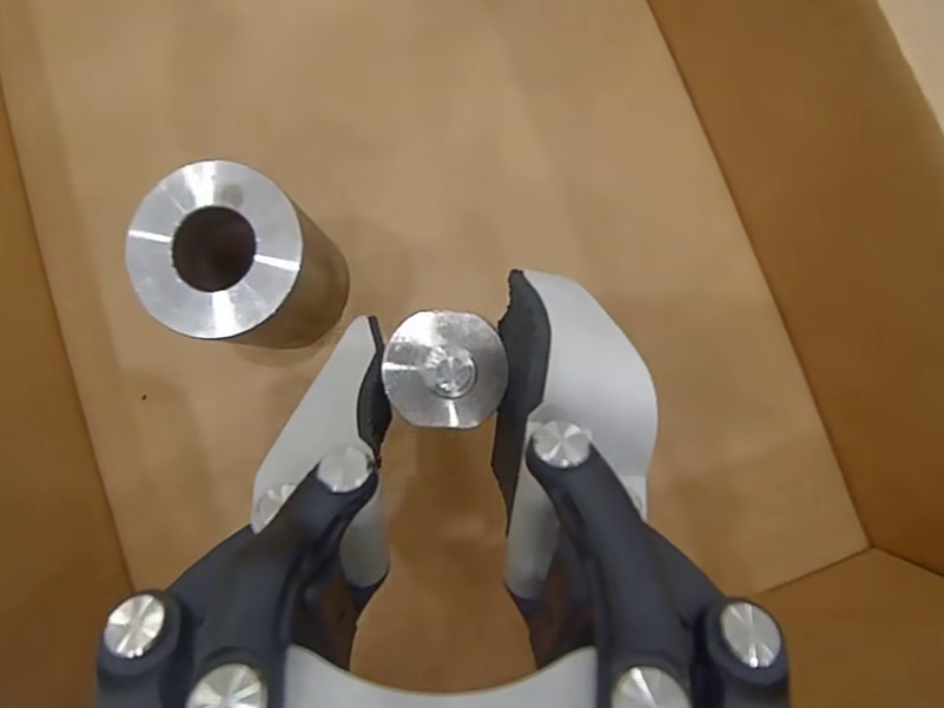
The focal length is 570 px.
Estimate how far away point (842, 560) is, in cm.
15.1
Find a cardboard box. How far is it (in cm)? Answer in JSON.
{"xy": [858, 78], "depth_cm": 10.8}
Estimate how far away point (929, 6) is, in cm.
10.3
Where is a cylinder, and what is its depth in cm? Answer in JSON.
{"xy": [219, 255], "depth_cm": 12.7}
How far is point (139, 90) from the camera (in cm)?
17.5
